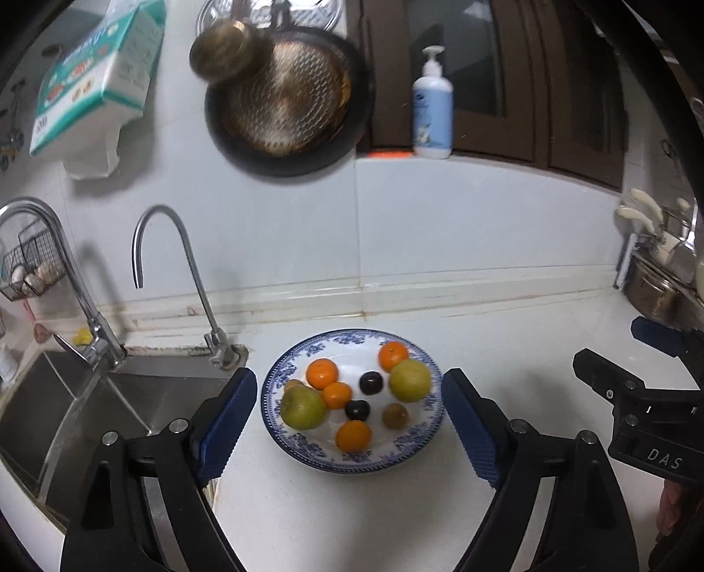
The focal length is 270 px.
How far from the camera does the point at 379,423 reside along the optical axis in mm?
272

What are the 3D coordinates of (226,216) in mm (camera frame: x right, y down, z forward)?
(-184, -123, 365)

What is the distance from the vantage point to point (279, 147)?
0.944 ft

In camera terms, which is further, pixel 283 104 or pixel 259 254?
pixel 259 254

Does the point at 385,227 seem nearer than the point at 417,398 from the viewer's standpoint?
No

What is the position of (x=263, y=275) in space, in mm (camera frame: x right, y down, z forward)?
(-138, -38, 421)

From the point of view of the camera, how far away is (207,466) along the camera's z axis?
61 millimetres

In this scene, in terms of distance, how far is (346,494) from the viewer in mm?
206

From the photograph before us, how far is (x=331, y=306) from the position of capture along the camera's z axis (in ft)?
1.462

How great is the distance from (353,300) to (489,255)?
25.5cm

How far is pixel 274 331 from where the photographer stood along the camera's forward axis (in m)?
0.430

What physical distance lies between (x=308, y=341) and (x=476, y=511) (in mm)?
307

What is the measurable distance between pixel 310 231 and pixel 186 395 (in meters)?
0.311

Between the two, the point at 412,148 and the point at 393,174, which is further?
the point at 412,148

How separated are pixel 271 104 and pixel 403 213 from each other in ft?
0.794

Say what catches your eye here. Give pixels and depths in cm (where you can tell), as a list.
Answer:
- tissue pack (97, 80)
- brown kiwi (394, 415): 26.1 cm
- dark pan (286, 101): 25.2 cm
- steel sink (88, 395)
- pump bottle (432, 109): 30.6 cm
- steel pot (654, 299)

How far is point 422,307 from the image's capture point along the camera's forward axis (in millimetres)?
456

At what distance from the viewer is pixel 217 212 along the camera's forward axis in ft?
1.177
